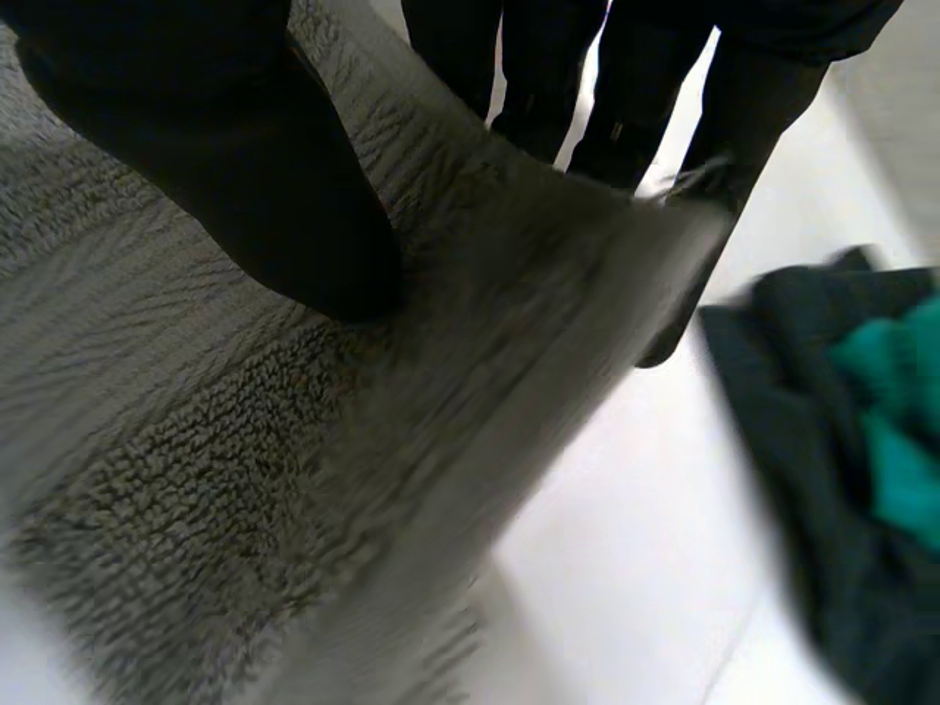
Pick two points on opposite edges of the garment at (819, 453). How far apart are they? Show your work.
True span ~ 16.9 cm
Opposite edges: (817, 270), (823, 654)
Apparent span = sqrt((823 - 817)**2 + (654 - 270)**2) = 384 px
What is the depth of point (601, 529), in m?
0.21
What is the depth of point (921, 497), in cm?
22.0
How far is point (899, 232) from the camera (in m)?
0.54
